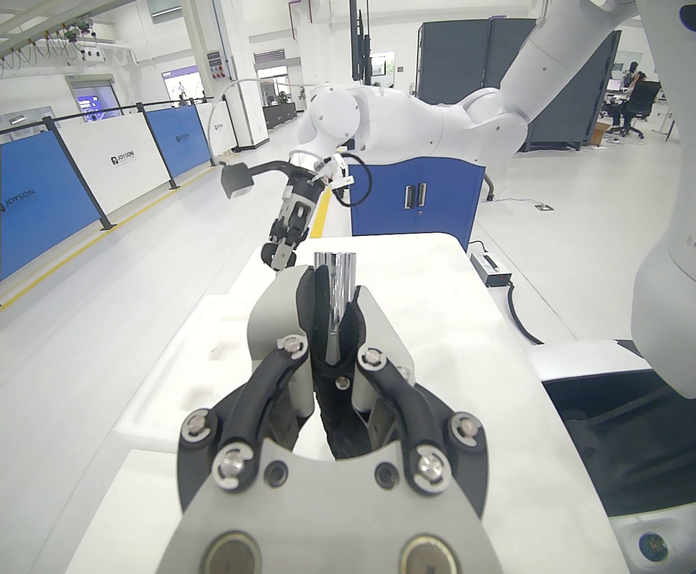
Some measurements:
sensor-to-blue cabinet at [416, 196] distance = 1.25 m
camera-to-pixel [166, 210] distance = 3.22 m
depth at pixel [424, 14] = 4.78 m
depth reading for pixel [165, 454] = 0.34 m
